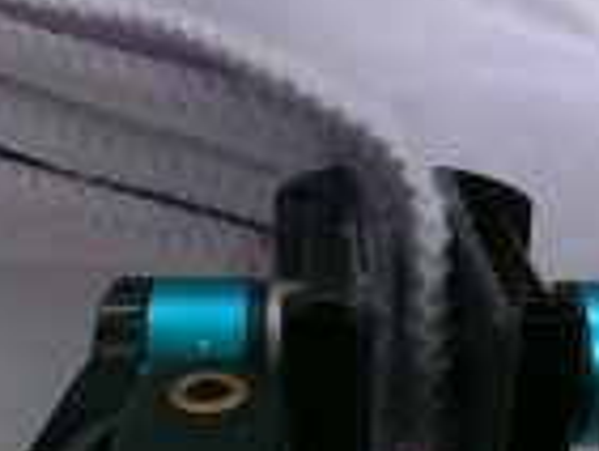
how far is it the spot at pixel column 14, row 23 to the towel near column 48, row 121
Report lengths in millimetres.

That's roughly 13 mm.

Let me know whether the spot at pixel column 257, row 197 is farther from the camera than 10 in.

no

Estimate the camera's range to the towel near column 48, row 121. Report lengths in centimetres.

It's 11 cm away.

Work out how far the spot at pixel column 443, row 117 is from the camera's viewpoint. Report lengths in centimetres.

Roughly 27 cm.

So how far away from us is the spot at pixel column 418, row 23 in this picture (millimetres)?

296 mm or so.

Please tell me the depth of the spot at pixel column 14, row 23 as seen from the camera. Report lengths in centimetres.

11 cm.

